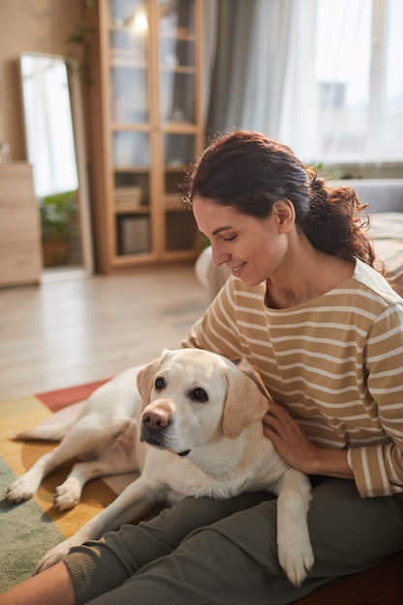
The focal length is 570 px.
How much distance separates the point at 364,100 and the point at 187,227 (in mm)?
2163

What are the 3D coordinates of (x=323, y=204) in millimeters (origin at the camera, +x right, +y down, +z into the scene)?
(288, -232, 1338)

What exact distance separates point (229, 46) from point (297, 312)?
432cm

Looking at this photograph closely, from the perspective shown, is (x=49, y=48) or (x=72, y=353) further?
(x=49, y=48)

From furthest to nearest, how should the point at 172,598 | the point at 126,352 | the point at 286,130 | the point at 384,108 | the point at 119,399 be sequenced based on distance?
the point at 286,130 → the point at 384,108 → the point at 126,352 → the point at 119,399 → the point at 172,598

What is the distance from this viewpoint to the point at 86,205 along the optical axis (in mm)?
5113

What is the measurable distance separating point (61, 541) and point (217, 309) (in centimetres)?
72

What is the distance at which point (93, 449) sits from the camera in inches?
68.2

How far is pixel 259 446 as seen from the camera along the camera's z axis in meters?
1.34

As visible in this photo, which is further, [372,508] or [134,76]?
[134,76]

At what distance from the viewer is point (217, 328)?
1.58 meters

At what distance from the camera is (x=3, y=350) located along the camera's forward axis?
9.88 feet

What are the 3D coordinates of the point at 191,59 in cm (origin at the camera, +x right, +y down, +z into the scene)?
(-9, -222, 516)

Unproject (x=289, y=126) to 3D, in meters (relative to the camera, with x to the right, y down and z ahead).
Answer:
(0.73, -1.45, 4.67)

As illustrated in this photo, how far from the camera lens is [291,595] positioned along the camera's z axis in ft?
3.76

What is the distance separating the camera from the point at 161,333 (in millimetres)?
3225

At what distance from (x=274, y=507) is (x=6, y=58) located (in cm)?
462

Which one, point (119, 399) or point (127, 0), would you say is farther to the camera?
point (127, 0)

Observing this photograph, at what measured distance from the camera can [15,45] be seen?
4.73 metres

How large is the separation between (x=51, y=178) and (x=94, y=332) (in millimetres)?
2178

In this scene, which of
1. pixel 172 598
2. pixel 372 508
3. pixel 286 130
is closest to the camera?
pixel 172 598

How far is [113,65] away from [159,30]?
533mm

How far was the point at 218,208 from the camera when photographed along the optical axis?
1217 mm
